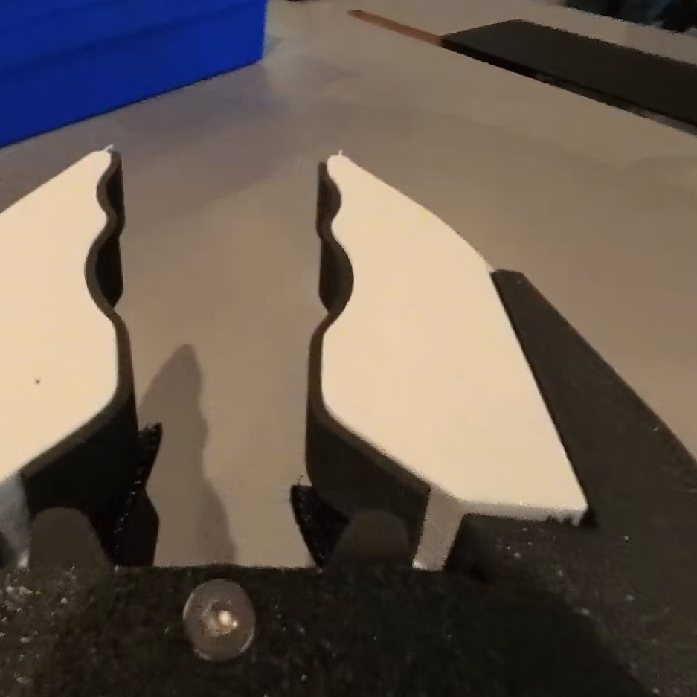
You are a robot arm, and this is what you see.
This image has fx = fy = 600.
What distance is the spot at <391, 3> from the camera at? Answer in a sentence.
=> The spot at <391, 3> appears at a camera distance of 600 mm.
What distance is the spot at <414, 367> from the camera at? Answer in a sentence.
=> The spot at <414, 367> appears at a camera distance of 82 mm.
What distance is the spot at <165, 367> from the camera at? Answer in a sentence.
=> The spot at <165, 367> appears at a camera distance of 223 mm.
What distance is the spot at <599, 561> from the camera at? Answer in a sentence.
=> The spot at <599, 561> appears at a camera distance of 68 mm.
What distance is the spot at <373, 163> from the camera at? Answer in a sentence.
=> The spot at <373, 163> appears at a camera distance of 344 mm.
